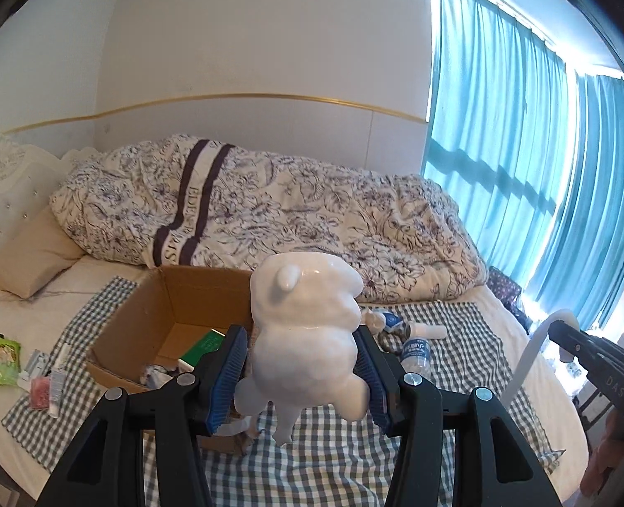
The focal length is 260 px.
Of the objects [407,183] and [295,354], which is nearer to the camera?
[295,354]

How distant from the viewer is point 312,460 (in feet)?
0.914

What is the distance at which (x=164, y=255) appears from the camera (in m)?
0.582

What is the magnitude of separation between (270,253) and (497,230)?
1758 mm

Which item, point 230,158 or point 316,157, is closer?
point 230,158

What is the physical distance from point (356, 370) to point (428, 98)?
1534 millimetres

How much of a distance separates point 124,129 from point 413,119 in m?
1.702

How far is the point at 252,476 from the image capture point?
0.236m

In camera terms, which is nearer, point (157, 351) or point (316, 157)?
point (157, 351)

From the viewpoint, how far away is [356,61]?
3.469ft

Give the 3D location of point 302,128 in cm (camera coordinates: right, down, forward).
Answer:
(-4.0, -64.9, 121.2)

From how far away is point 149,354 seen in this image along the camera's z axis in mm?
379

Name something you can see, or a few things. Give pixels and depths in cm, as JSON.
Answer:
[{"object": "open cardboard box", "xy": [171, 313], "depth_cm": 47.5}, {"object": "green carton", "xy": [206, 343], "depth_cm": 35.6}, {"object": "flowered duvet", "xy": [266, 214], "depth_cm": 81.9}, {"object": "white bear-shaped figurine", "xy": [306, 334], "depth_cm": 8.6}, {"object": "checked cloth", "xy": [333, 471], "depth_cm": 25.5}]

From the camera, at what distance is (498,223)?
5.007 feet

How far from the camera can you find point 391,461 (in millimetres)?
274

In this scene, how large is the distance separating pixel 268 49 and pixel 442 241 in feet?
4.109

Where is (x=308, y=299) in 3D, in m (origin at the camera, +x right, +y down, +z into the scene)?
(-0.001, 0.016, 0.088)

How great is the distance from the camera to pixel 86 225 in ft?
1.934
